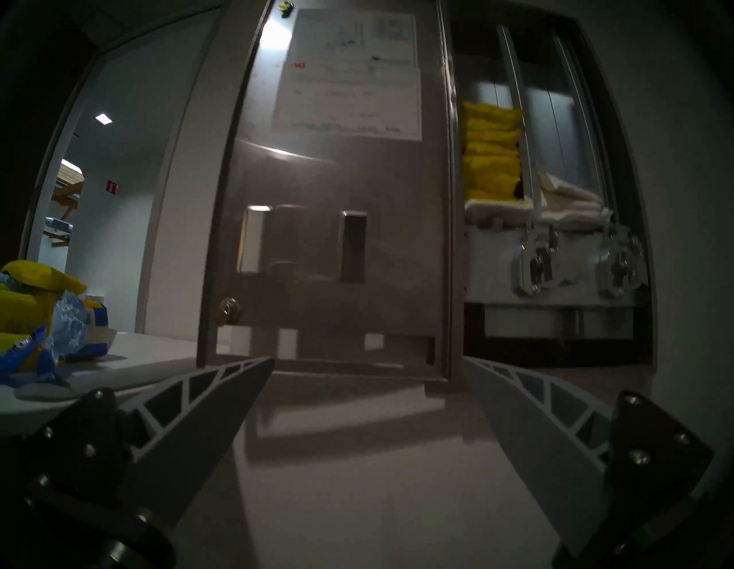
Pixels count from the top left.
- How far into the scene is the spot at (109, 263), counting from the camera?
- 2.498 meters from the camera.
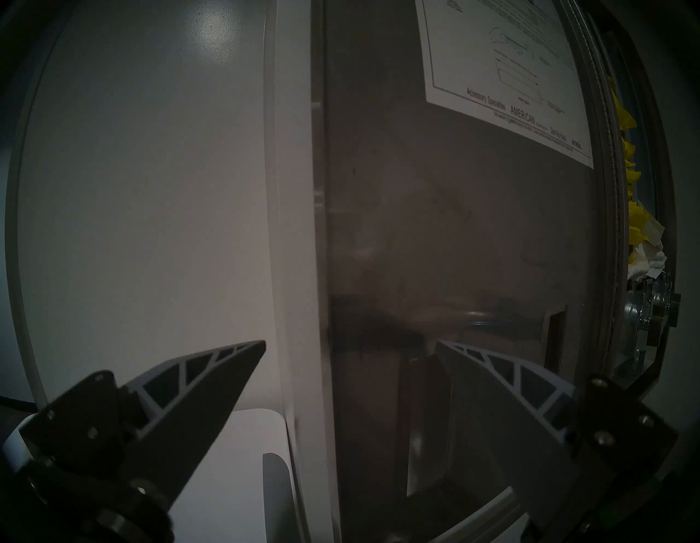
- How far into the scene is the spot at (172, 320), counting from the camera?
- 0.387 meters from the camera.
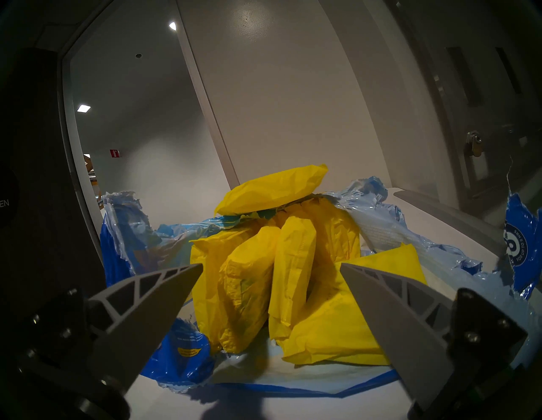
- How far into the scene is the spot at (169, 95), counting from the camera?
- 2.351 meters from the camera.
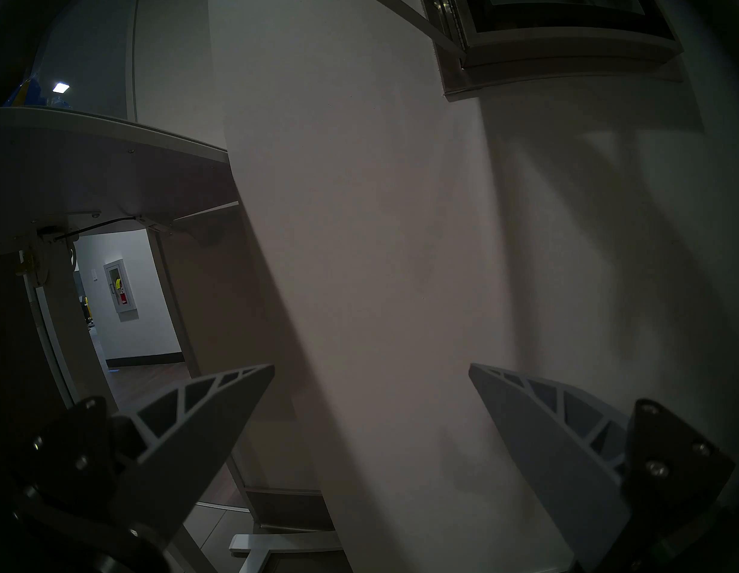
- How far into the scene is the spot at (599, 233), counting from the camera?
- 0.313 meters from the camera.
